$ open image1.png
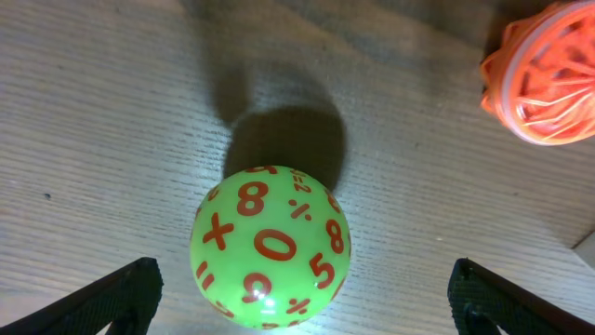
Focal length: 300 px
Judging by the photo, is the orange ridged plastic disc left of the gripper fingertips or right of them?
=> right
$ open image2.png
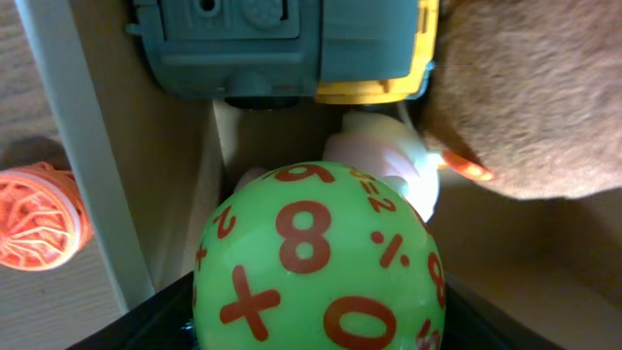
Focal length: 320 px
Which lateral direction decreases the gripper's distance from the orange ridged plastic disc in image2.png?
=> left
